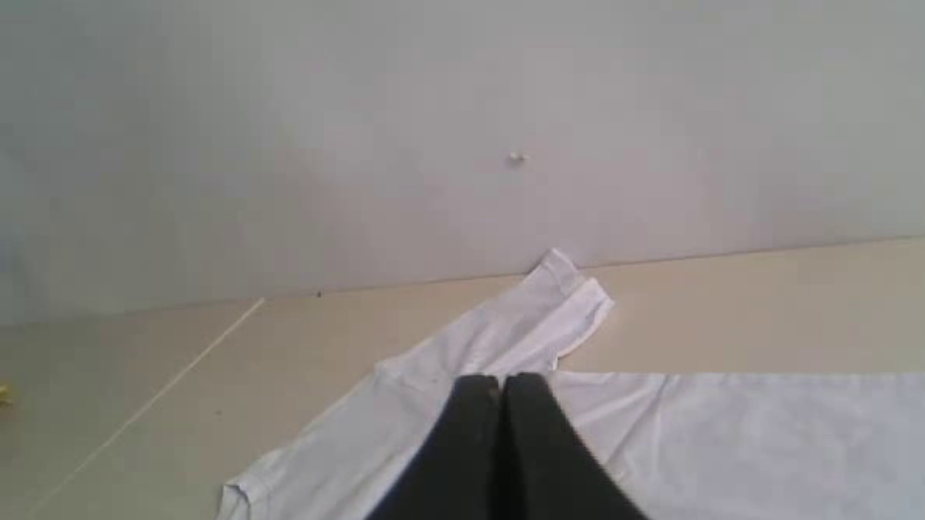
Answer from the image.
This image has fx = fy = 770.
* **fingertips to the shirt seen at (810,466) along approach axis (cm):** 25.5
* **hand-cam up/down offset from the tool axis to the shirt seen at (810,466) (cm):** down by 20.8
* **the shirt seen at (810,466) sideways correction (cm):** right by 17.7
